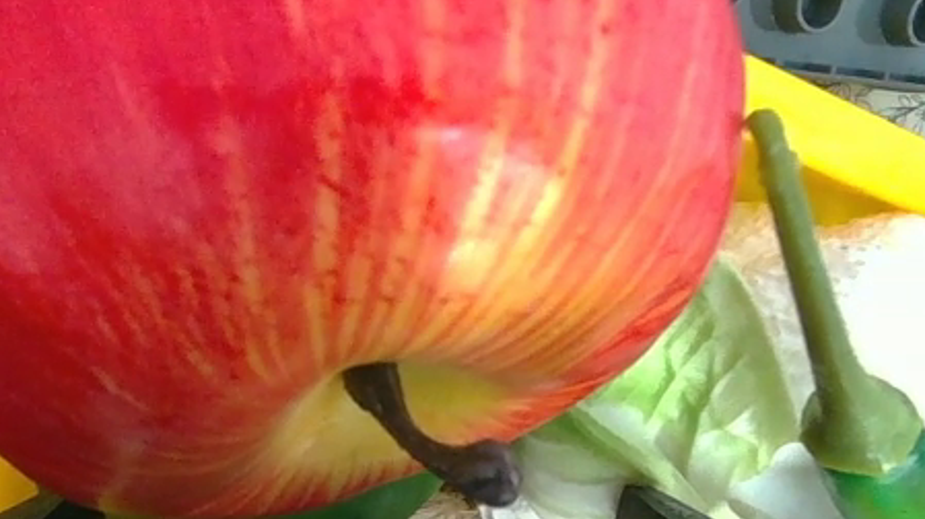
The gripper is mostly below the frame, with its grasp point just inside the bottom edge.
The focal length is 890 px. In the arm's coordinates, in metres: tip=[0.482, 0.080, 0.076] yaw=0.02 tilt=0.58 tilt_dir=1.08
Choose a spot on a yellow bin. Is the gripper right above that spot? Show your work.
Yellow bin: at (874, 167)
Where the gripper would land: (274, 379)
Gap right in the picture ≈ 0.091 m
Gap up in the picture ≈ 0.053 m
Picture right, in the arm's axes = (cos(yaw), sin(yaw)) = (cos(0.02), sin(0.02)) = (1.000, 0.020)
Picture up, in the arm's axes = (-sin(yaw), cos(yaw)) = (-0.020, 1.000)
Move = gap right × picture right + gap up × picture up = 0.091 × (1.000, 0.020) + 0.053 × (-0.020, 1.000) = (0.090, 0.055) m
Target = tip + move = (0.482, 0.080) + (0.090, 0.055) = (0.572, 0.135) m
Distance to move = √(0.090² + 0.055²) = 0.105 m
Lined up (within 0.02 m)? 0.105 ≥ 0.02, so no
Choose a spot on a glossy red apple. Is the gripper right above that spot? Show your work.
Glossy red apple: at (256, 141)
Where the gripper would land: (274, 379)
Gap right in the picture ≈ -0.028 m
Gap up in the picture ≈ 0.066 m
Picture right, in the arm's axes = (cos(yaw), sin(yaw)) = (cos(0.02), sin(0.02)) = (1.000, 0.020)
Picture up, in the arm's axes = (-sin(yaw), cos(yaw)) = (-0.020, 1.000)
Move = gap right × picture right + gap up × picture up = -0.028 × (1.000, 0.020) + 0.066 × (-0.020, 1.000) = (-0.029, 0.065) m
Target = tip + move = (0.482, 0.080) + (-0.029, 0.065) = (0.453, 0.145) m
Distance to move = √((-0.029)² + 0.065²) = 0.071 m
Lined up (within 0.02 m)? 0.071 ≥ 0.02, so no
